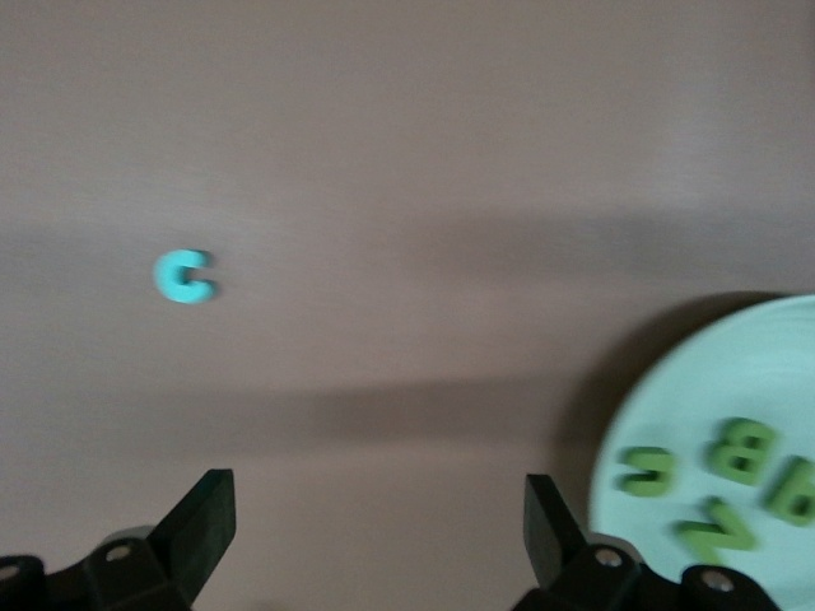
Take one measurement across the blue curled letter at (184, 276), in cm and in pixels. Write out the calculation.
Physical span ≈ 2.4 cm
Opposite edges: (184, 250), (184, 302)
Apparent span = 302 − 250 = 52 px
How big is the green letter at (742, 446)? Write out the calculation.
Physical span ≈ 3.1 cm
Opposite edges: (728, 478), (754, 421)
Apparent span = √((754 − 728)² + (478 − 421)²) = 63 px
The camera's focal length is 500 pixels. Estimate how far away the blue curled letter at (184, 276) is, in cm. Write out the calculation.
Depth = focal length × physical span ÷ apparent span = 500 × 2.4 ÷ 52 = 23.1 cm
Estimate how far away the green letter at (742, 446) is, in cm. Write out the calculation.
Depth = focal length × physical span ÷ apparent span = 500 × 3.1 ÷ 63 = 24.6 cm
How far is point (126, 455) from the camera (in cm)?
25.1
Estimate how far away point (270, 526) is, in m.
0.257
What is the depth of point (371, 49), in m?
0.225
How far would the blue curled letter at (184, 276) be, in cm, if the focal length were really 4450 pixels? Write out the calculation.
Depth = focal length × physical span ÷ apparent span = 4450 × 2.4 ÷ 52 = 205.4 cm
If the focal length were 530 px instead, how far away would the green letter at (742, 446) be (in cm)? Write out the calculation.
Depth = focal length × physical span ÷ apparent span = 530 × 3.1 ÷ 63 = 26.1 cm
